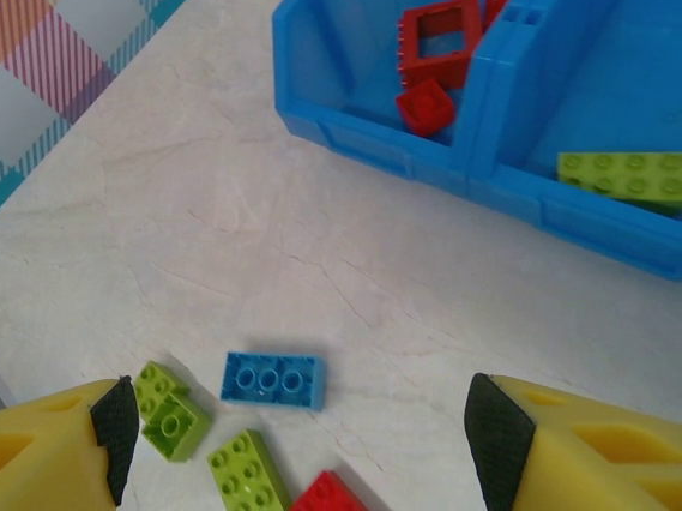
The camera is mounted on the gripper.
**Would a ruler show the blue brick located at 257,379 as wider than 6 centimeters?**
Nope

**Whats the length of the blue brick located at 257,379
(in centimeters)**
6.6 centimeters

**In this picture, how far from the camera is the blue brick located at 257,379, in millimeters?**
300 millimeters

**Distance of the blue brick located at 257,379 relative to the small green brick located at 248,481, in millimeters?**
58 millimeters

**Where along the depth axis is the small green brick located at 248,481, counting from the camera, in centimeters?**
27.3 centimeters

